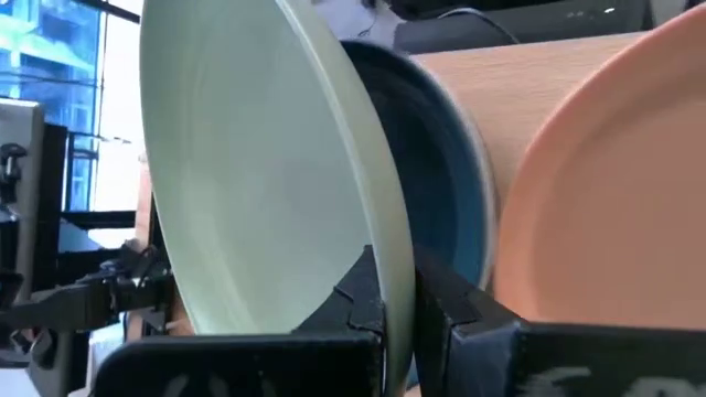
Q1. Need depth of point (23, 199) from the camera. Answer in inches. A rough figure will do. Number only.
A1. 31

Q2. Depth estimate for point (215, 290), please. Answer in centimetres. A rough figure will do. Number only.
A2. 21

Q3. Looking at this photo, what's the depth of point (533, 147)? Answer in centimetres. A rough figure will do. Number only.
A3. 15

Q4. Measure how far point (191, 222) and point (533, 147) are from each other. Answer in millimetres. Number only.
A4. 189

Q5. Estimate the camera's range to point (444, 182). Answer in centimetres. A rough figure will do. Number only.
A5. 19

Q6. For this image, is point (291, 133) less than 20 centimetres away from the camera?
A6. yep

